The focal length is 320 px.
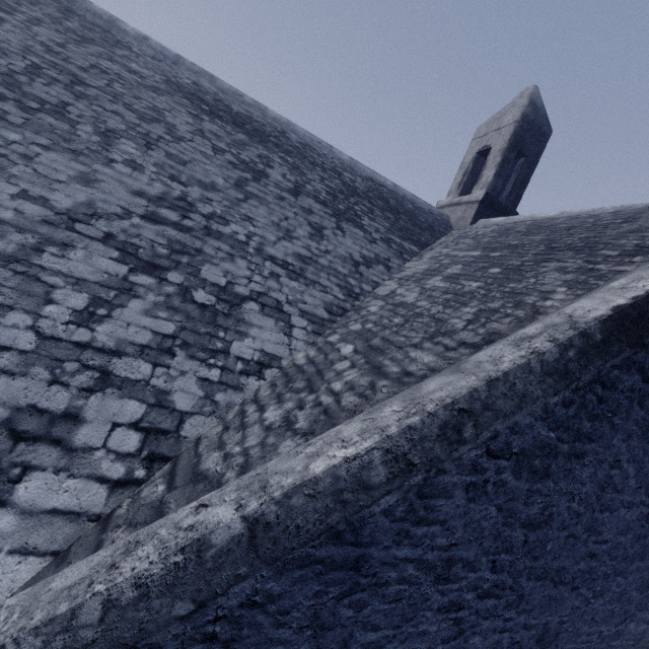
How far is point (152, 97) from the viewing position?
5559 mm

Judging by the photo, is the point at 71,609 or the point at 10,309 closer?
the point at 71,609

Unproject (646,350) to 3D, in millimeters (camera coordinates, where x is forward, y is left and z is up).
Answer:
(2516, -2496, -200)

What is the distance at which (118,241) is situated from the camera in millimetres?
3750

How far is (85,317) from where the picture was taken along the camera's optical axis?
3.17 m

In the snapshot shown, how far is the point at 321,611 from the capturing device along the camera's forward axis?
6.59ft

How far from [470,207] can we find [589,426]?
24.5 feet

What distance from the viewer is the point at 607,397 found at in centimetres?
249

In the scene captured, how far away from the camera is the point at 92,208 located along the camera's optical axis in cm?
381

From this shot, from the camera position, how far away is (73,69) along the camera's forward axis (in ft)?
16.3

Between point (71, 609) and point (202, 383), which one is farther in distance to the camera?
point (202, 383)

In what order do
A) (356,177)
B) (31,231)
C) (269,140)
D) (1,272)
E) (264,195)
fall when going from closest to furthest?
(1,272)
(31,231)
(264,195)
(269,140)
(356,177)

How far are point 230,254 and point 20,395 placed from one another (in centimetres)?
268

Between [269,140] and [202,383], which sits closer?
[202,383]

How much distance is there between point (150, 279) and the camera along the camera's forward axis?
3707 millimetres

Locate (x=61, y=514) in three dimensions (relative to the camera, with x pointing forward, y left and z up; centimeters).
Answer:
(240, 194, -141)

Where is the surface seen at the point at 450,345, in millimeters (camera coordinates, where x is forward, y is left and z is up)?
(3107, -1209, -199)

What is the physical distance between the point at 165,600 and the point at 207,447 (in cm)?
132

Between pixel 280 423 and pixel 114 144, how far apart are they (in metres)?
4.50

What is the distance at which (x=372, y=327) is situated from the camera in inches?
164

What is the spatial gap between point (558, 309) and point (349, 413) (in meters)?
2.07

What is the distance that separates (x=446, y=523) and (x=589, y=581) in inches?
91.4

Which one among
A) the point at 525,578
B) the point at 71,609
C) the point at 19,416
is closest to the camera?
the point at 71,609
